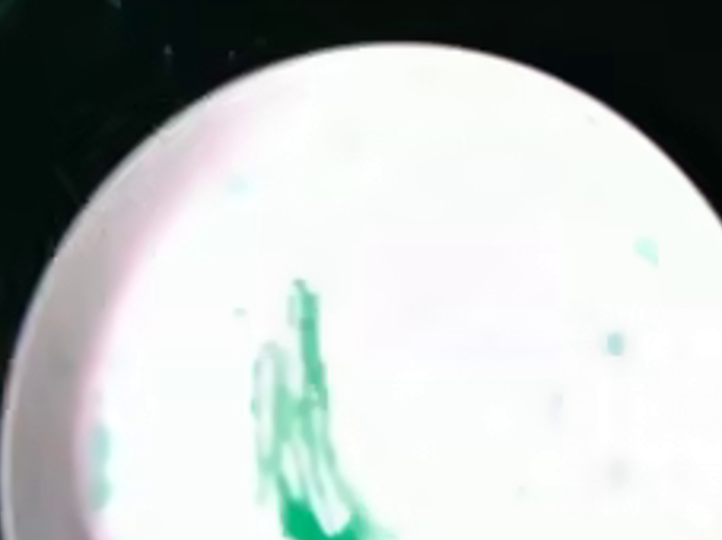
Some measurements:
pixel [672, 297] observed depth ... 8.6 inches
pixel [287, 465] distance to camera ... 10.0 inches
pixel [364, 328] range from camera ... 9.8 inches
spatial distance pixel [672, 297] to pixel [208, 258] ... 4.5 inches
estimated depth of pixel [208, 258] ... 10.4 inches
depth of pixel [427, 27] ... 10.0 inches
